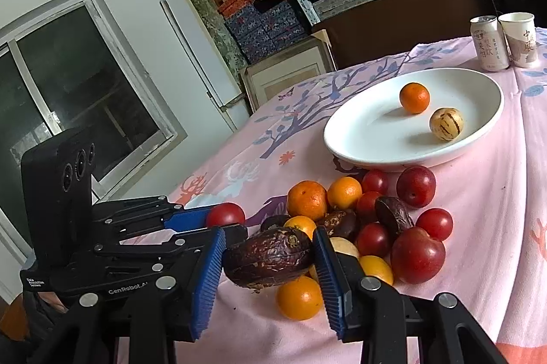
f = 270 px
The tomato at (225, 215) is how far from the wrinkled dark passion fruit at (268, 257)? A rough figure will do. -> around 4 inches
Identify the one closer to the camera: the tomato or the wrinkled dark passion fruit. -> the wrinkled dark passion fruit
